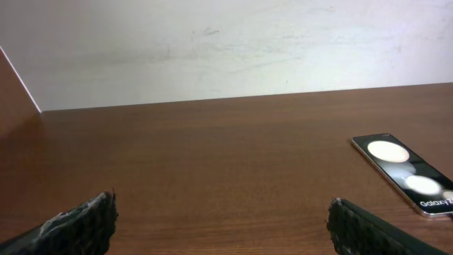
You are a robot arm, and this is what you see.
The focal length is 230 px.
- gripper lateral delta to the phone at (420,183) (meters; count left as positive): -0.263
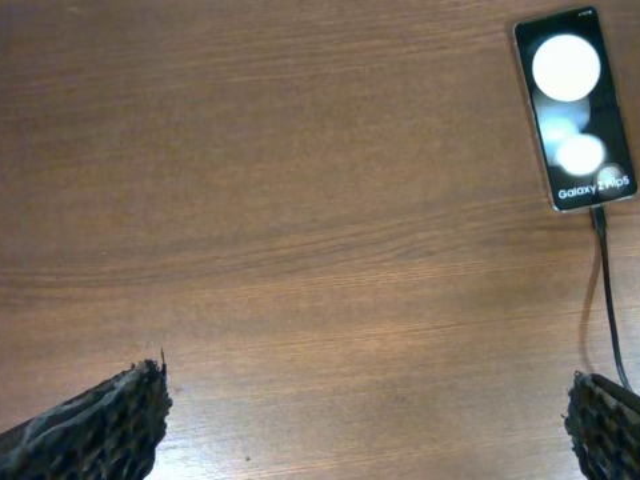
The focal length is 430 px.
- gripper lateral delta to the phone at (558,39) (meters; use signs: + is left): -0.156
